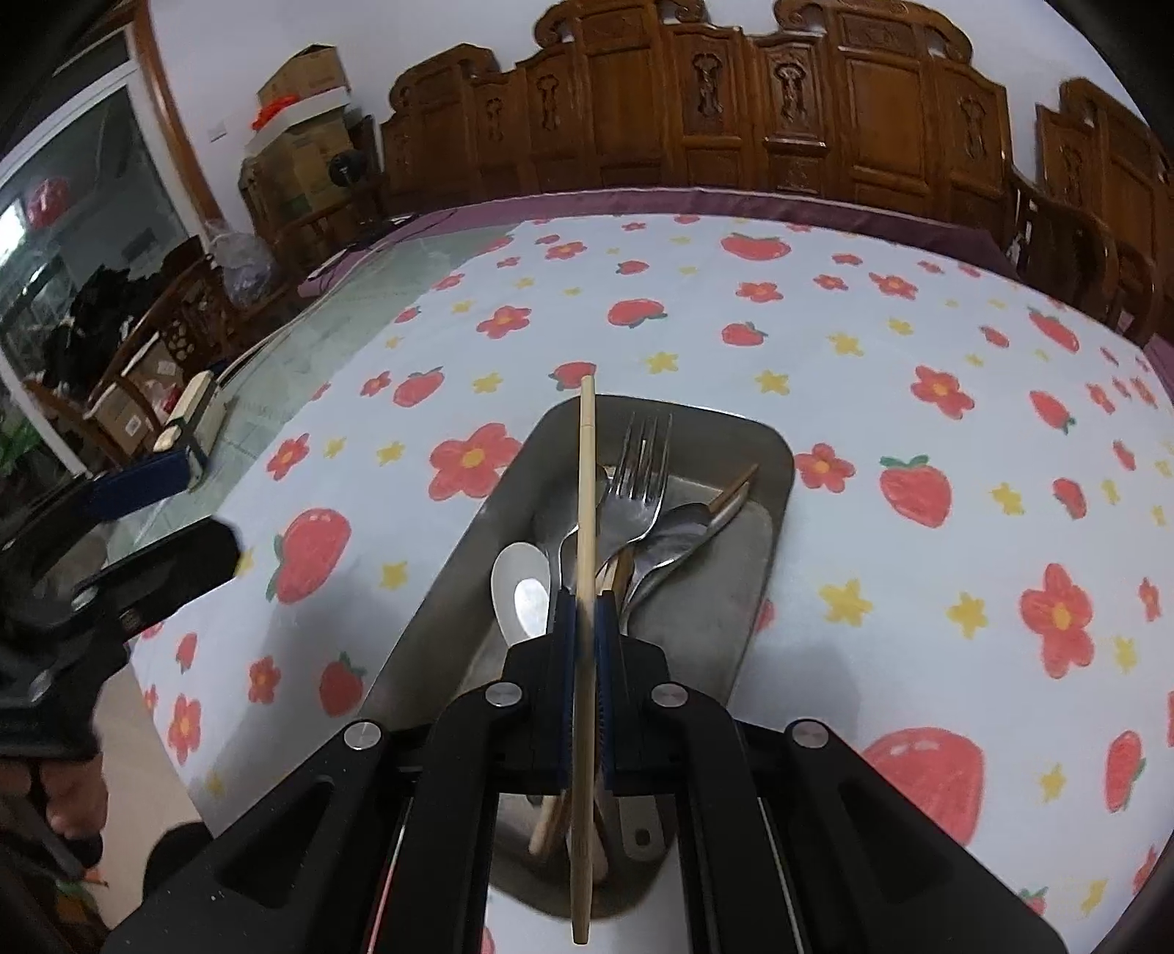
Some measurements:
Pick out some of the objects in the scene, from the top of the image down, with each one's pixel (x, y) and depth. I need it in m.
1. carved wooden chair: [299, 245]; 1.249 m
2. clear plastic bag: [249, 267]; 1.205 m
3. silver fork: [631, 505]; 0.201 m
4. silver metal spoon: [555, 525]; 0.214 m
5. silver metal spoon: [682, 531]; 0.195 m
6. white spoon: [520, 581]; 0.204 m
7. gray metal tray: [703, 617]; 0.196 m

